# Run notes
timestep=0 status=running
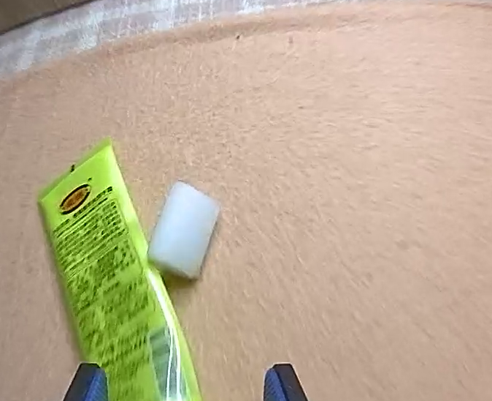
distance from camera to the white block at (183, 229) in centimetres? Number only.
15.9
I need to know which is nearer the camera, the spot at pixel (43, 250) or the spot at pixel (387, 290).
spot at pixel (387, 290)
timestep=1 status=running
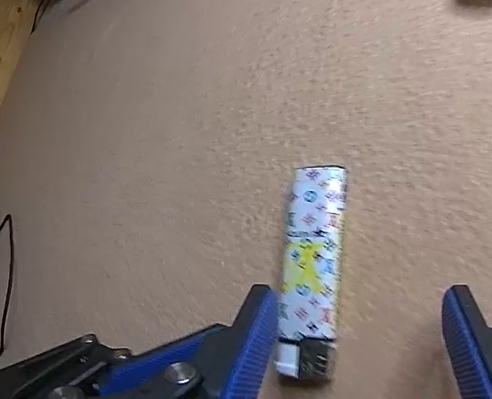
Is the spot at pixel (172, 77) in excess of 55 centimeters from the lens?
No
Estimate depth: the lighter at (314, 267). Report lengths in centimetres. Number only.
14.9
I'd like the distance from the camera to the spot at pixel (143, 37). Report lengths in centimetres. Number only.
30.4
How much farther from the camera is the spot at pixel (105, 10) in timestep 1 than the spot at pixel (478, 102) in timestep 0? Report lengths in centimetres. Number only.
21.7
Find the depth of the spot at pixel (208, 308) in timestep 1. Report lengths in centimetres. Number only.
19.1
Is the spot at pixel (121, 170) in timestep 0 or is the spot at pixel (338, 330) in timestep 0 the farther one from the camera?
spot at pixel (121, 170) in timestep 0
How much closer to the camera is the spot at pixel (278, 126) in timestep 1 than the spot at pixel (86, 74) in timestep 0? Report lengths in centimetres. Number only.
3.6
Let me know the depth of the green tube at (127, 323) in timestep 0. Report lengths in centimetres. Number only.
14.5
